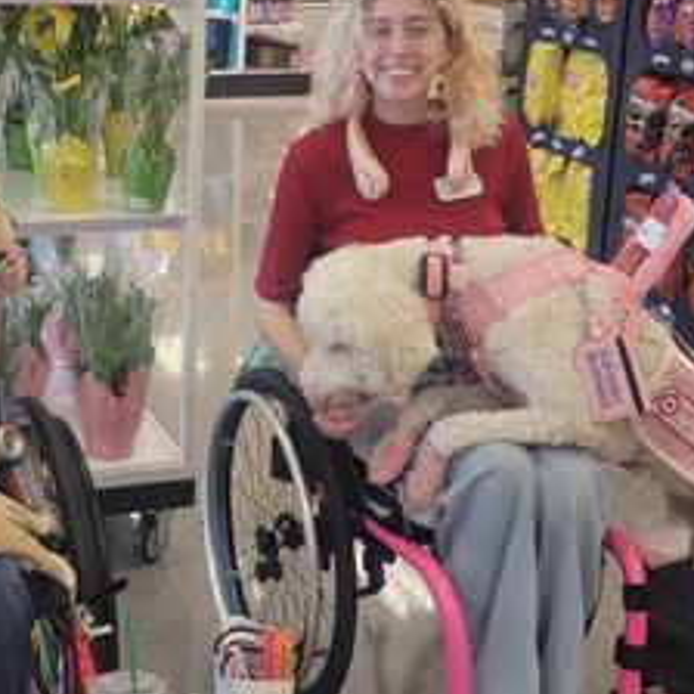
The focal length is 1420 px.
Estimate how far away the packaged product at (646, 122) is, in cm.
453.9
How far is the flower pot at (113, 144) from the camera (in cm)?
311.9
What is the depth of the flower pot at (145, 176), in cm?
310.5
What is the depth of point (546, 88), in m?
5.043
